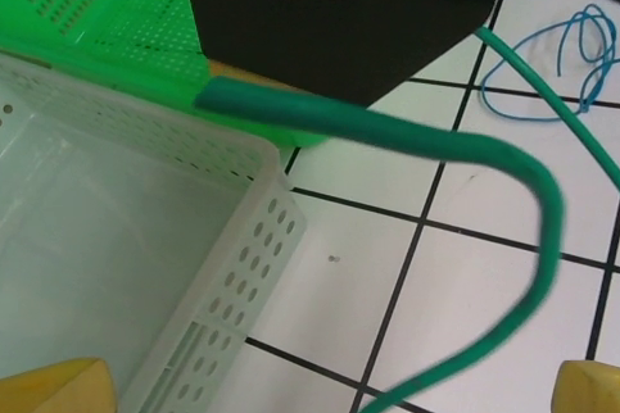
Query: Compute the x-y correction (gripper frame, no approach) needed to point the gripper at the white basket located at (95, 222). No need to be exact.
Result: Left by 17 cm, down by 11 cm.
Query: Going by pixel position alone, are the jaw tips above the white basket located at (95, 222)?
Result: No.
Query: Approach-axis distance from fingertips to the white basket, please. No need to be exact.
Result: ~26 cm.
